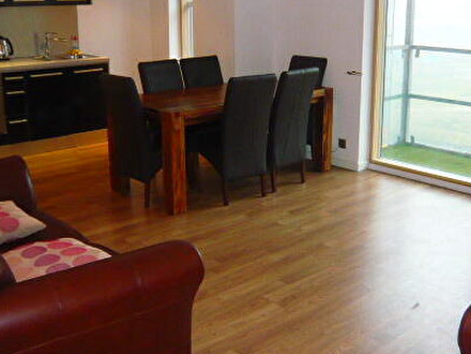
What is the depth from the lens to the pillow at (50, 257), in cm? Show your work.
Edge pixels: (12, 275), (106, 251)
Physical size across the view ≈ 41.7 cm
Size in the image = sqrt((106 - 12)^2 + (275 - 251)^2) = 97 px
Focal length ≈ 610 px
Distance = focal length * physical size / size in the image = 610 * 41.7 / 97 = 262.2 cm
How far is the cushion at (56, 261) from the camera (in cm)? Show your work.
Edge pixels: (12, 273), (104, 249)
Physical size across the view ≈ 41.1 cm
Size in the image = sqrt((104 - 12)^2 + (273 - 249)^2) = 95 px
Distance = focal length * physical size / size in the image = 610 * 41.1 / 95 = 263.9 cm
